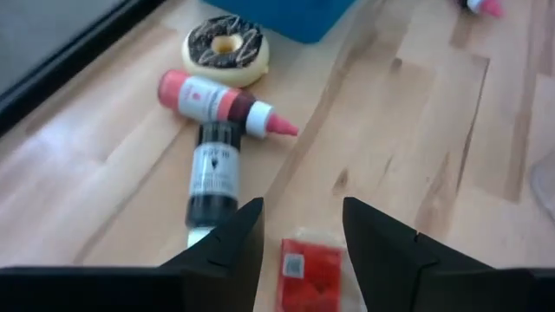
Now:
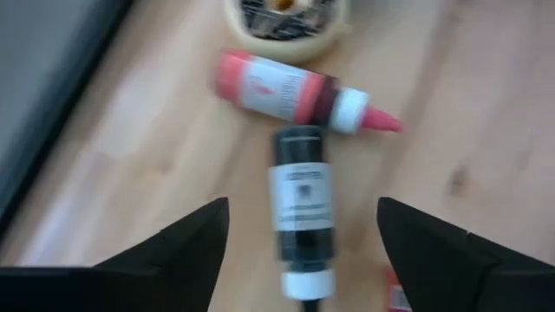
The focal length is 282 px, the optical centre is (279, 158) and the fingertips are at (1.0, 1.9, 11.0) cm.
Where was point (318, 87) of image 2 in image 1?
[238, 97]
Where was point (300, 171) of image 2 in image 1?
[213, 148]
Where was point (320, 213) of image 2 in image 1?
[222, 182]
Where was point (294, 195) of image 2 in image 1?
[206, 166]
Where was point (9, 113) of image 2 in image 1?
out of view
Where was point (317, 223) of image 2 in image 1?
[219, 189]
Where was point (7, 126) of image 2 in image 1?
out of view
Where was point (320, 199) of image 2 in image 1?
[224, 172]
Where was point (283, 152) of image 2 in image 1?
[203, 137]
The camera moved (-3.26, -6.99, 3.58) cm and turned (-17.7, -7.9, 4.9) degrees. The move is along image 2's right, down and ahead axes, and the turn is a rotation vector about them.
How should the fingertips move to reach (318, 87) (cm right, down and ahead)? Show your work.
Same point in image 1: (238, 97)
Lens distortion: small
Corrected for the turn = (238, 97) rotated by (17.7, 7.9, -4.9) degrees = (265, 0)
Disparity in y = 0 − 87 = -87 px
Pixels from centre = 0 − 158 = -158 px
Depth = (focal length × move down − pixels from centre × move ahead) ÷ disparity = (282 × (-6.99) − (-158) × 3.58) ÷ (-87) = (-1971.18 − (-565.64)) ÷ (-87) = -1405.54 ÷ (-87) = 16.2 cm
Right of the camera = (x − centre x) × depth ÷ focal length = (318 − 279) × 16.2 ÷ 282 = 2.2 cm
Down from the camera = (y − centre y) × depth ÷ focal length = (87 − 158) × 16.2 ÷ 282 = -4.1 cm
Offset = (right, down, depth) − fingertips = (2.2, -4.1, 16.2) − (1.0, 1.9, 11.0) = (1.2, -6.0, 5.2) cm
Would the fingertips close on that exact spot? no
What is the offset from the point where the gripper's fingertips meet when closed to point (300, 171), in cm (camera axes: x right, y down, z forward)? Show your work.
Same point in image 1: (213, 148)
Lens distortion: small
Corrected for the turn = (213, 148) rotated by (17.7, 7.9, -4.9) degrees = (246, 63)
Disparity in y = 63 − 171 = -108 px
Pixels from centre = 63 − 158 = -95 px
Depth = (focal length × move down − pixels from centre × move ahead) ÷ disparity = (282 × (-6.99) − (-95) × 3.58) ÷ (-108) = (-1971.18 − (-340.1)) ÷ (-108) = -1631.08 ÷ (-108) = 15.1 cm
Right of the camera = (x − centre x) × depth ÷ focal length = (300 − 279) × 15.1 ÷ 282 = 1.1 cm
Down from the camera = (y − centre y) × depth ÷ focal length = (171 − 158) × 15.1 ÷ 282 = 0.7 cm
Offset = (right, down, depth) − fingertips = (1.1, 0.7, 15.1) − (1.0, 1.9, 11.0) = (0.1, -1.2, 4.1) cm
Would the fingertips close on that exact spot? no
